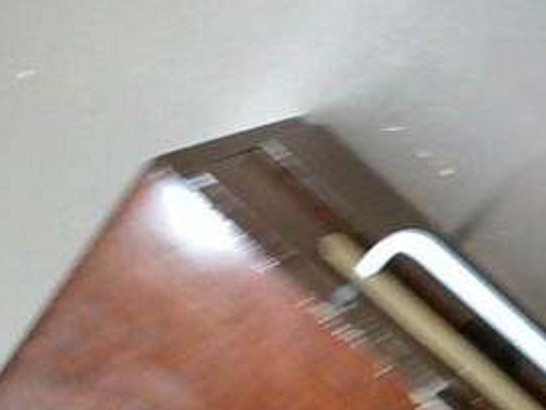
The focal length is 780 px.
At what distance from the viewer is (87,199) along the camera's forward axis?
22.74 inches

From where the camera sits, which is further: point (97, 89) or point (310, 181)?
point (97, 89)

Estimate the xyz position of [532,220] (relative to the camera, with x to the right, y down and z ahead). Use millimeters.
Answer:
(166, 9, 483)

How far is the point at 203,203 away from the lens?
321mm

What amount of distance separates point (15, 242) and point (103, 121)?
4.58 inches

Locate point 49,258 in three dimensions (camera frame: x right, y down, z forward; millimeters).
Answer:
(-158, 40, 596)

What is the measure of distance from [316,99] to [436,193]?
3.86 inches

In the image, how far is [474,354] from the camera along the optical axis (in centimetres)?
36.1

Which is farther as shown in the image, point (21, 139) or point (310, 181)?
point (21, 139)

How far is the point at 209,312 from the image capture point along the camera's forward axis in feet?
1.07

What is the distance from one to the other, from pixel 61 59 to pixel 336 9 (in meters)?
0.19

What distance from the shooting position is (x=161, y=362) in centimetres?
33.9

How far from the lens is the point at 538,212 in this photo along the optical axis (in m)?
0.48

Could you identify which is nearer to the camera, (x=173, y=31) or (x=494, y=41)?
(x=494, y=41)

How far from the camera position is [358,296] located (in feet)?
1.11

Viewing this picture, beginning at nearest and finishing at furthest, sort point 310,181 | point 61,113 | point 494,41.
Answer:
1. point 310,181
2. point 494,41
3. point 61,113

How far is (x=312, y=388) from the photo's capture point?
319 millimetres

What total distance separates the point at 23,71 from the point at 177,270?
29.8cm

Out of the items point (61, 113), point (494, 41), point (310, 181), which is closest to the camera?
point (310, 181)

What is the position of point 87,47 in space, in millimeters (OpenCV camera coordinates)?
(-118, -101, 555)

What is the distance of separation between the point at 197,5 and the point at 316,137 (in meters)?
0.12

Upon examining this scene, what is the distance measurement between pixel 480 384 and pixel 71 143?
1.139ft

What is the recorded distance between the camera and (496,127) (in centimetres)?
48.0
